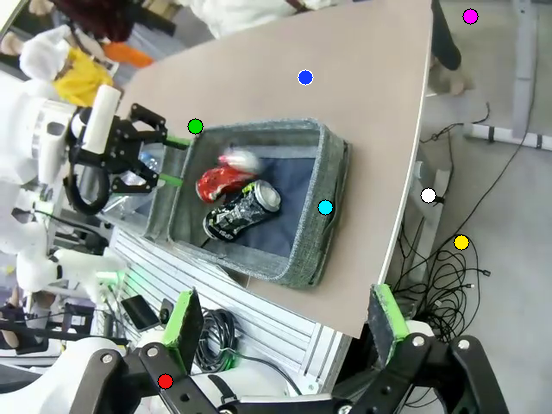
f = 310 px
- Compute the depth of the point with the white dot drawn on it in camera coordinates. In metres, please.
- 1.23 m
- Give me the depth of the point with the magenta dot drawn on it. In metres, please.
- 1.21 m
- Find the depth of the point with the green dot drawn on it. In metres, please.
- 0.73 m
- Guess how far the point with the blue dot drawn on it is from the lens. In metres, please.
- 0.55 m
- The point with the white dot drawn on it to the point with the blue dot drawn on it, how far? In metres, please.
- 0.91 m
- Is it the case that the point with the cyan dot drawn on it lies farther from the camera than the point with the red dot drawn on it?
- yes
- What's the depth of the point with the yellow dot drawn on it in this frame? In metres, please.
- 1.13 m
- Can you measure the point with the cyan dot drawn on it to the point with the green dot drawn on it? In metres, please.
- 0.47 m
